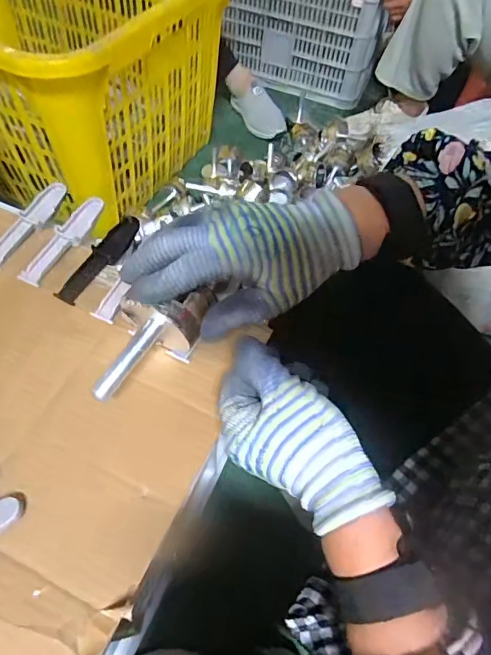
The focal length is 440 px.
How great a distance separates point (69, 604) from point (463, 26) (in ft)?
3.697

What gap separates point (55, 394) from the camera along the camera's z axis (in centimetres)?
32.3

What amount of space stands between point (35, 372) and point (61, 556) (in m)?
0.133

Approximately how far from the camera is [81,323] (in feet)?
1.171

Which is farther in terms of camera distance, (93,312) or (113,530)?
(93,312)

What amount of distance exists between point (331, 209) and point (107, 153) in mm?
649

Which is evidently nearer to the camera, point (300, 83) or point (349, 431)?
point (349, 431)

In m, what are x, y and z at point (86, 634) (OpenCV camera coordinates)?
(-0.089, 0.172, 0.242)

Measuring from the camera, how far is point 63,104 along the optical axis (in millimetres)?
701

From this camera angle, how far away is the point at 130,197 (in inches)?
37.45

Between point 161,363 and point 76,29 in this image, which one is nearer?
point 161,363

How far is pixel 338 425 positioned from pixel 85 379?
192mm

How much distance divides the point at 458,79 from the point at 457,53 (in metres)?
0.194

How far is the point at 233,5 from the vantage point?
1271mm

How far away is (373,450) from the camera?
1.359ft

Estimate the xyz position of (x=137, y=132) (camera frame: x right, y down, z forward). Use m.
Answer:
(-0.215, -0.386, 0.869)

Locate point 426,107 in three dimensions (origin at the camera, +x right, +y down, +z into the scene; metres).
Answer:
(0.493, -0.601, 1.199)

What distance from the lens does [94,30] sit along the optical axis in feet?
3.927

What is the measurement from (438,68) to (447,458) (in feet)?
3.212

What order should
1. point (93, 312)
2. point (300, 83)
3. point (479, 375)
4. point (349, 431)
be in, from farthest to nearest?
1. point (300, 83)
2. point (479, 375)
3. point (93, 312)
4. point (349, 431)

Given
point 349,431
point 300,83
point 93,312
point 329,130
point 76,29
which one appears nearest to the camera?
point 349,431

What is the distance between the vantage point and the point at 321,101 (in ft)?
4.615

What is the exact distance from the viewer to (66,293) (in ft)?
1.213
